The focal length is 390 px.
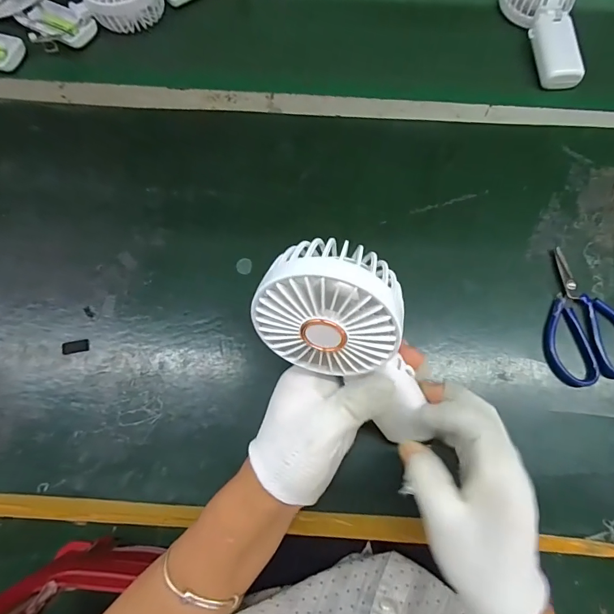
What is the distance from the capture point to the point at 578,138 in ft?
1.24

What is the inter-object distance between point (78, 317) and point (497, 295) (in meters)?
0.39

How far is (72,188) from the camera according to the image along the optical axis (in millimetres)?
410

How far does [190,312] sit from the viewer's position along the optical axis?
380 mm

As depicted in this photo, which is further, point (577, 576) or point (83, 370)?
point (577, 576)

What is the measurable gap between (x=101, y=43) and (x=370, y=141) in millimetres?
361

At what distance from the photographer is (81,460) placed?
0.35 m

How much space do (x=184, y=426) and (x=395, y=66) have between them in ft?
1.89

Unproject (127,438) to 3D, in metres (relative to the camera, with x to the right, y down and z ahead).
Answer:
(-0.152, 0.113, 0.357)

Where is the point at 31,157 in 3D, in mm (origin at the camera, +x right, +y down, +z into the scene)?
(-278, -154, 427)

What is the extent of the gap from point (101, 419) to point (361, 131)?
0.38 meters

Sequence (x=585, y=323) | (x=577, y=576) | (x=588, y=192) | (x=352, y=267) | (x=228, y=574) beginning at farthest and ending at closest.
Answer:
(x=577, y=576) > (x=588, y=192) > (x=585, y=323) > (x=228, y=574) > (x=352, y=267)

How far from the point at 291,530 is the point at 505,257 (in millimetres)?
309

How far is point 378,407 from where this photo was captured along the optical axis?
0.834 ft

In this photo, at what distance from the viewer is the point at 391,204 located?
38.8cm

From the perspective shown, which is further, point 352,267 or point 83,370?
point 83,370

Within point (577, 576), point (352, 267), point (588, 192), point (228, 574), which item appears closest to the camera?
point (352, 267)

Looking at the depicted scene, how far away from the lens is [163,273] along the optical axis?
392mm

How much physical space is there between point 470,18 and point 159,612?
0.74m

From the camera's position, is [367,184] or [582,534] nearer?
[582,534]

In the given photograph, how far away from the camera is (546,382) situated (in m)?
0.33

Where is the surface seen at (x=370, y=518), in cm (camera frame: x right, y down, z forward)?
(5.4, 17.4, 32.0)

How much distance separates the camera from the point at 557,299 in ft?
1.12
